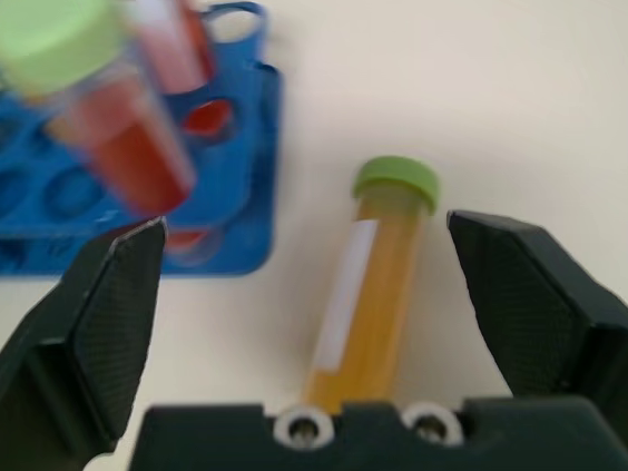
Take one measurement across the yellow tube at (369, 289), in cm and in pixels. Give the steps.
True size ≈ 2.5 cm
Edge pixels: (335, 281), (407, 298)
Size in pixels = √((407 - 335)² + (298 - 281)²) = 74 px
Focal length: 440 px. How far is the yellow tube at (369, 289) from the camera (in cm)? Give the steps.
Depth = focal length × true size / size in pixels = 440 × 2.5 / 74 = 14.9 cm
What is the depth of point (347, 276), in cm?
15.8
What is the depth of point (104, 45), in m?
0.11
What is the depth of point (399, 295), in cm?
15.2
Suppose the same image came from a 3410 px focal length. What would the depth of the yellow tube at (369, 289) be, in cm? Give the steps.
Depth = focal length × true size / size in pixels = 3410 × 2.5 / 74 = 115.2 cm
